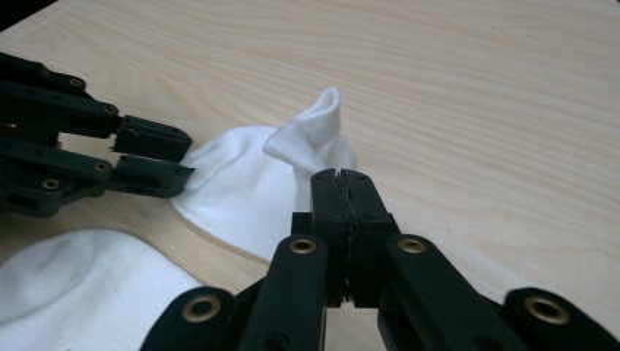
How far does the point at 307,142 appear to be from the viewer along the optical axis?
0.378 ft

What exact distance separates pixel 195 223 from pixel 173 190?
0.073 feet

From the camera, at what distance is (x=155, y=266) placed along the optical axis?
0.556ft

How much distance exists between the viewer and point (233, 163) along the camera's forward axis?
0.198m

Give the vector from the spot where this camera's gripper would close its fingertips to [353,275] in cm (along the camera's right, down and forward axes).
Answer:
(0.2, 1.8, -3.5)

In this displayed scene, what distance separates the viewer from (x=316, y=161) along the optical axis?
0.111 m

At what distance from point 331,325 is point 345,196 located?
0.086 m

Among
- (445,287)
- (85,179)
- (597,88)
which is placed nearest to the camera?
(445,287)

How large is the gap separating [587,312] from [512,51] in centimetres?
18.6

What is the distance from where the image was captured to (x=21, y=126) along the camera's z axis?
0.161m

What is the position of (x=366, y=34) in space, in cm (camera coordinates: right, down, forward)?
(4.9, -12.0, 27.1)

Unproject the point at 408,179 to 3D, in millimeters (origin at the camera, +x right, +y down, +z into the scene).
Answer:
(58, 2, 186)

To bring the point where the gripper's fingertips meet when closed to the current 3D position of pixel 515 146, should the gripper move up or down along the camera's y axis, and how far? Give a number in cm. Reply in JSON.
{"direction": "up", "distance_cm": 2.4}

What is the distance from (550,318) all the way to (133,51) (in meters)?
0.346

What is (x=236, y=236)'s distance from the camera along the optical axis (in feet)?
0.583

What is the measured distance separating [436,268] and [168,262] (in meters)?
0.151

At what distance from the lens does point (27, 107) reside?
0.156 m

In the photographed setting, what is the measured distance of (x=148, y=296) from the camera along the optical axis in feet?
0.530

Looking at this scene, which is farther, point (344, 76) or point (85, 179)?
point (344, 76)

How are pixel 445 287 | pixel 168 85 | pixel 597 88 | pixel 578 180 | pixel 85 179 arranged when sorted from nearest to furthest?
pixel 445 287 < pixel 85 179 < pixel 578 180 < pixel 597 88 < pixel 168 85

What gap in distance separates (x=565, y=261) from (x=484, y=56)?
15.8cm

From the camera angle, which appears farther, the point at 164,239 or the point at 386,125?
the point at 386,125

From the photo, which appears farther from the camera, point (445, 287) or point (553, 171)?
point (553, 171)

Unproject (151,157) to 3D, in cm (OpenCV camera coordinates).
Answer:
(-9.6, -1.1, 19.3)

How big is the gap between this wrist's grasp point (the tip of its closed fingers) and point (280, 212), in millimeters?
76

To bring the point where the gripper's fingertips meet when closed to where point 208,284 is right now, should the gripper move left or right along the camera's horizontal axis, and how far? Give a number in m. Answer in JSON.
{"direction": "left", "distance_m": 0.061}

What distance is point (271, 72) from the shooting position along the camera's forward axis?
0.839ft
